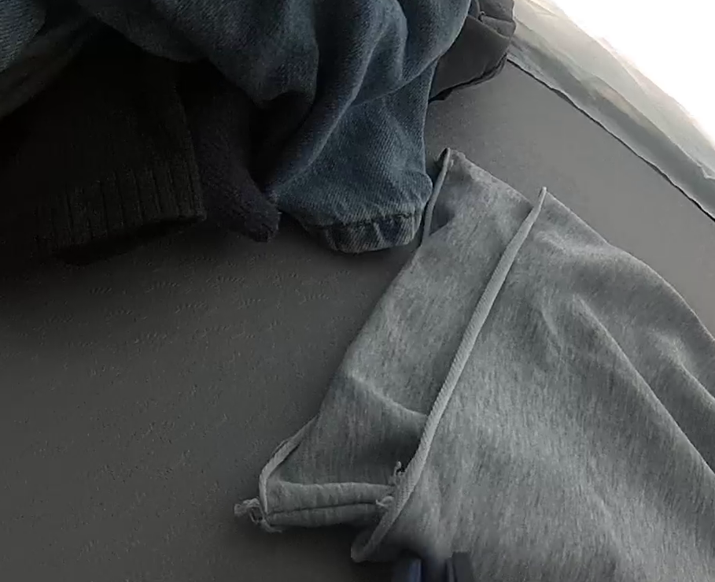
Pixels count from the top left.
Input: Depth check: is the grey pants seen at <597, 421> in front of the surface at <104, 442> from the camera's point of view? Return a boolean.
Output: False
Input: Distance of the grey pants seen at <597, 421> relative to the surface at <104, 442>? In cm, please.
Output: 17.0 centimeters.
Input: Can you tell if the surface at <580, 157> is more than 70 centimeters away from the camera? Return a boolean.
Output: False
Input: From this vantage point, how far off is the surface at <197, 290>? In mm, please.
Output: 208 millimeters.
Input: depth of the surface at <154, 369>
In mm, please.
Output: 182 millimeters.
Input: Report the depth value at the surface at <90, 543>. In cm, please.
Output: 13.9 centimeters.
